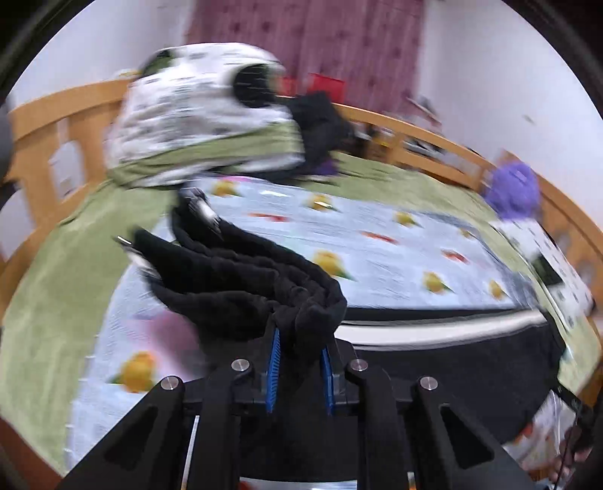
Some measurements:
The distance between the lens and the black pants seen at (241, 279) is 148 millimeters.
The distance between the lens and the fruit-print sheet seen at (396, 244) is 488 millimeters.
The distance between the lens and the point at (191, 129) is 512 millimeters.
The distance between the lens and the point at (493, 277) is 459 millimeters.
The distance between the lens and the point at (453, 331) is 310 millimeters.
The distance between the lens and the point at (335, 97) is 1724 millimeters.
